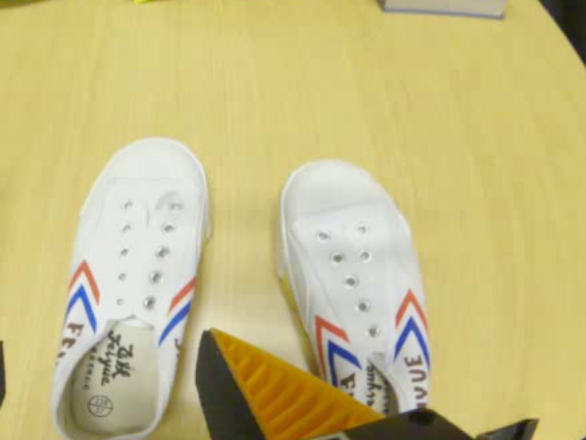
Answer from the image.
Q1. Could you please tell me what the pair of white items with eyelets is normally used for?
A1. Wearing on the feet

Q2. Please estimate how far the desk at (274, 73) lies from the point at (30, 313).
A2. 0.310 m

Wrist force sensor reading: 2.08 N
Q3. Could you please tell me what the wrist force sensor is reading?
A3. The wrist force sensor is reading 2.08 N.

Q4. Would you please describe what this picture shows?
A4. A pair of white canvas shoes with red and blue stripes and no laces sits on a light wooden surface, with an orange ridged gripper finger and black parts at the bottom edge.

